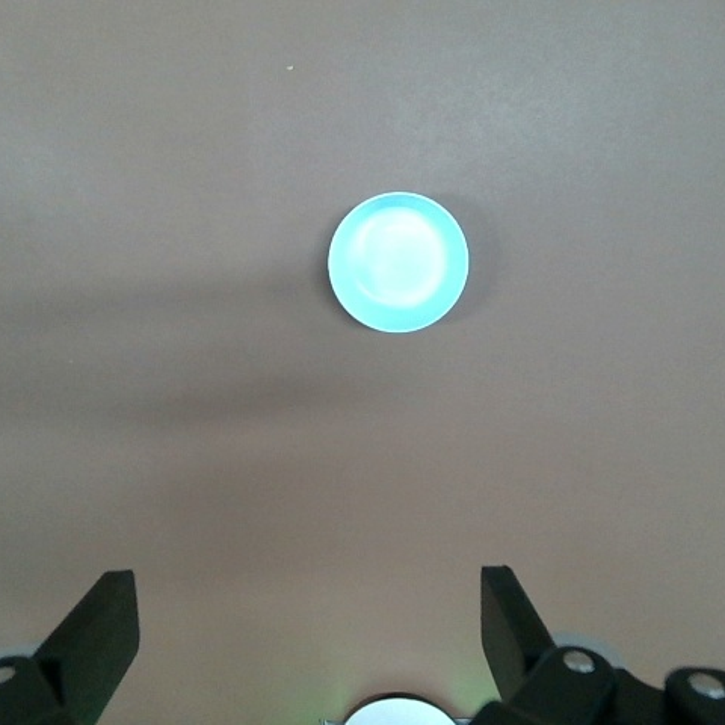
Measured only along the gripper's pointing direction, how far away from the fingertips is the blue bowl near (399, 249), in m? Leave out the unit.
0.386
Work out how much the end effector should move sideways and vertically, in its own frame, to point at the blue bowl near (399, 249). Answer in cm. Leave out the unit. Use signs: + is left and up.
-6.1, 12.1
